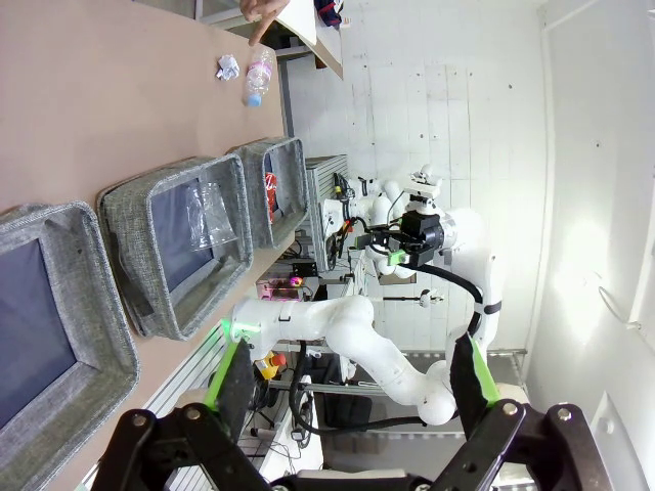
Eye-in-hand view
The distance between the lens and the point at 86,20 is 34 cm.
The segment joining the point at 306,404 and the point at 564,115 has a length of 310 cm.
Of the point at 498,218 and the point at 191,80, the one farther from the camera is the point at 498,218.
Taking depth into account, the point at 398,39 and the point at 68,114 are 356 cm apart.
